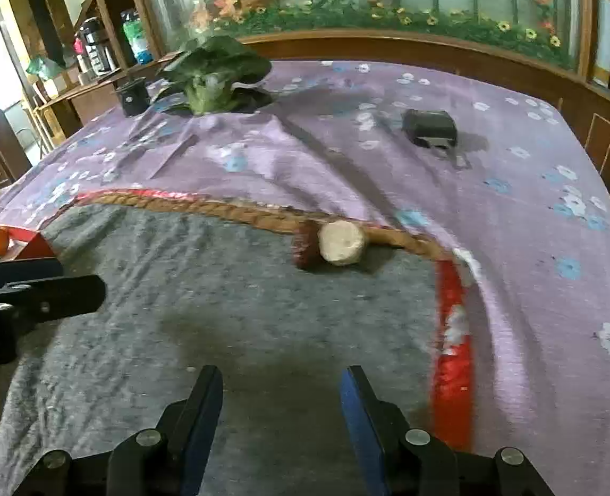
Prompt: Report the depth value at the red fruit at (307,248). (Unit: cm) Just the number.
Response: 18.5

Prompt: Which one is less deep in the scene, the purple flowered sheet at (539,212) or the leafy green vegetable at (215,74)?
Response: purple flowered sheet

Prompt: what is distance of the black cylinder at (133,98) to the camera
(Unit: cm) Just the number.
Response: 49.9

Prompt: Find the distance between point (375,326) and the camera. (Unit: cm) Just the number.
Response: 16.0

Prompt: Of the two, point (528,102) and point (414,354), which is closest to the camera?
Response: point (414,354)

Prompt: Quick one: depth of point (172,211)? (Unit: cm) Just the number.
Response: 24.6

